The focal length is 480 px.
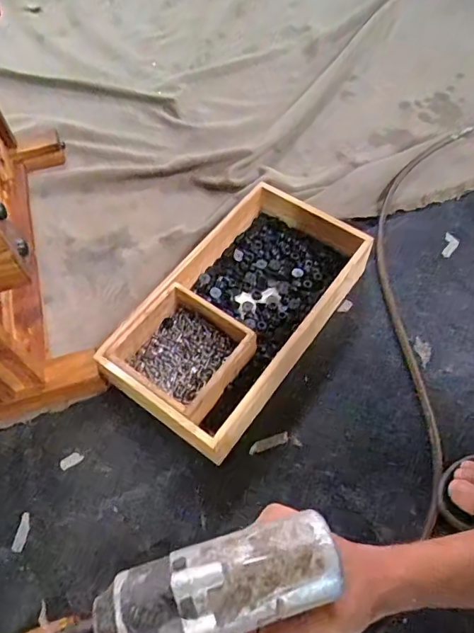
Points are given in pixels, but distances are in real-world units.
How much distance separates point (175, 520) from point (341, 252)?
0.42 m

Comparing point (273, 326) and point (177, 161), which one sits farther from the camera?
point (177, 161)

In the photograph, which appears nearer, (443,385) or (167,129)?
(443,385)

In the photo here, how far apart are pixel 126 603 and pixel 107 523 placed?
1.225 feet

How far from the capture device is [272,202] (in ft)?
2.40

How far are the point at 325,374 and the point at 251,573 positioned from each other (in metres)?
0.42

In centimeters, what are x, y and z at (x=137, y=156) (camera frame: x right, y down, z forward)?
(-18.7, -30.1, 91.1)

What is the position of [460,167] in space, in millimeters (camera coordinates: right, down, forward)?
(377, -251, 815)

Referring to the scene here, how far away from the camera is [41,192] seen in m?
0.84

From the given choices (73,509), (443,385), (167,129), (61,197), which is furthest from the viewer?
(167,129)

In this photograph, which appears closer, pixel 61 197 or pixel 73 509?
pixel 73 509

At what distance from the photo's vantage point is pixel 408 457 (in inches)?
23.92

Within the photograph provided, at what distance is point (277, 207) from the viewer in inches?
28.89

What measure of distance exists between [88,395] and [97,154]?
51.5 centimetres

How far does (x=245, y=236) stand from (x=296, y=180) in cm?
17.6

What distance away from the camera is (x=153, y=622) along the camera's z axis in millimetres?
235

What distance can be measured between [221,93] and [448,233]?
1.873ft

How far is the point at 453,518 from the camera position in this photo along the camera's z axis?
1.825 ft

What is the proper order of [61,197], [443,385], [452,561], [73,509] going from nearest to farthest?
1. [452,561]
2. [73,509]
3. [443,385]
4. [61,197]

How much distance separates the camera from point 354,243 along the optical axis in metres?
0.68

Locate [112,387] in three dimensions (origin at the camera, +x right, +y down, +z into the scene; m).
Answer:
(-0.171, 0.098, 0.665)

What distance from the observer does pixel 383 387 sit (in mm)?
649

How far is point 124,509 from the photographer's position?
589mm
